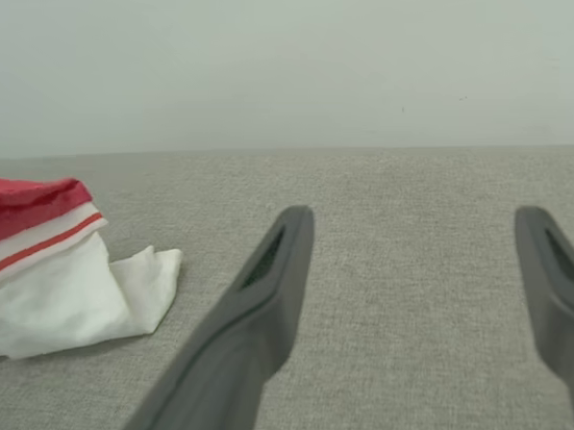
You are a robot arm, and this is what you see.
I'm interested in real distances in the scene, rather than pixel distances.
**What's the distance between pixel (x=110, y=266) and pixel (x=560, y=3)?**
~0.478 meters

**What depth does the camera see pixel (x=348, y=14) at?**
~0.545 meters

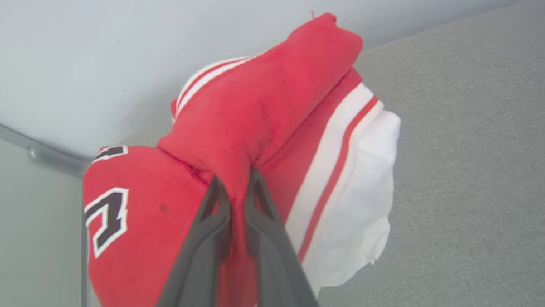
**What's the distance between pixel (x=470, y=91) and pixel (x=76, y=115)?**
~0.705 meters

**What depth does the camera see pixel (x=524, y=164) at?**
~0.318 meters

